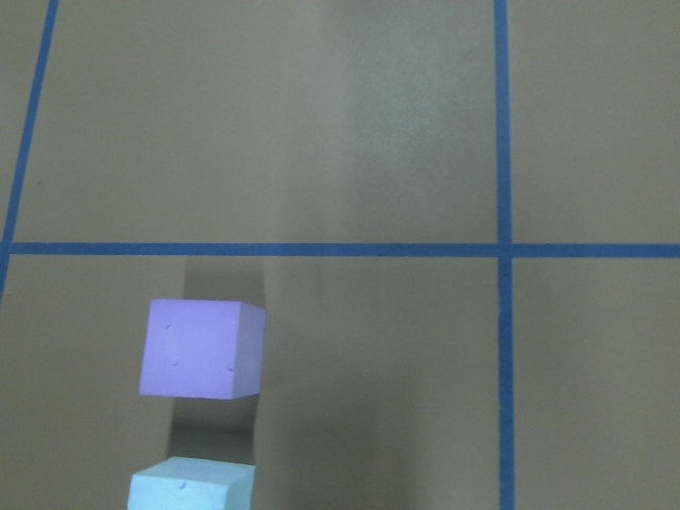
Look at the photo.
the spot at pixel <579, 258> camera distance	13.8in
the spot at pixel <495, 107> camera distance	14.9in
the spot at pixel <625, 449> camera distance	12.7in
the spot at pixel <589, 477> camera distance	12.7in
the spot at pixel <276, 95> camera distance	16.0in
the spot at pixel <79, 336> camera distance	15.2in
